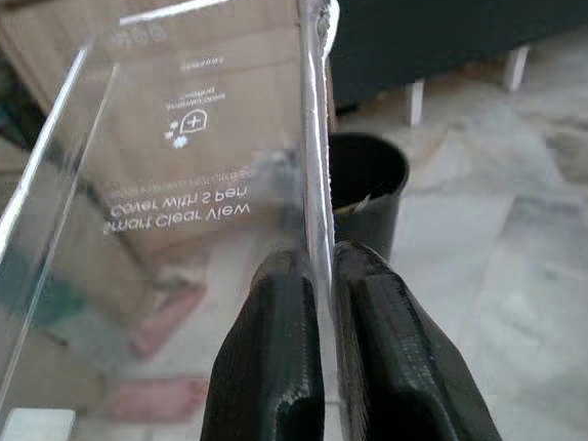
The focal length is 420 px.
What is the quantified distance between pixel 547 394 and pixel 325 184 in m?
0.912

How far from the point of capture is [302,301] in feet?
0.221

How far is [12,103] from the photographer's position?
96.0 cm

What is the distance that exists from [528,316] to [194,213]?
0.956 metres

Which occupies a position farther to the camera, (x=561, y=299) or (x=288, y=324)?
(x=561, y=299)

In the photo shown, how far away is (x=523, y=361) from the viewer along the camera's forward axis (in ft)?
2.742

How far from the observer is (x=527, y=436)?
30.04 inches

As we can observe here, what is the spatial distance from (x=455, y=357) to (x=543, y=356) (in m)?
0.946

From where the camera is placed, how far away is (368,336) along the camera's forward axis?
0.075 m

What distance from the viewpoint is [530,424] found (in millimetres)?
773

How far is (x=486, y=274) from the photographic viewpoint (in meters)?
0.981

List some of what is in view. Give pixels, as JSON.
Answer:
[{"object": "clear plastic package", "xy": [193, 189]}]

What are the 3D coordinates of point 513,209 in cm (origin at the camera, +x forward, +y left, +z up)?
(111.4, -58.0, 2.8)

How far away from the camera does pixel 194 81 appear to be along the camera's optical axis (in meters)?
0.151

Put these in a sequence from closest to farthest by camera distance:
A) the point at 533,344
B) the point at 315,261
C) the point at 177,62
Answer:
the point at 315,261
the point at 177,62
the point at 533,344

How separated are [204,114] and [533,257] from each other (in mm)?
1044

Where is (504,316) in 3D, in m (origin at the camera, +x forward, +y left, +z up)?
(0.902, -0.453, -0.207)

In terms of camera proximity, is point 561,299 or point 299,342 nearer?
point 299,342
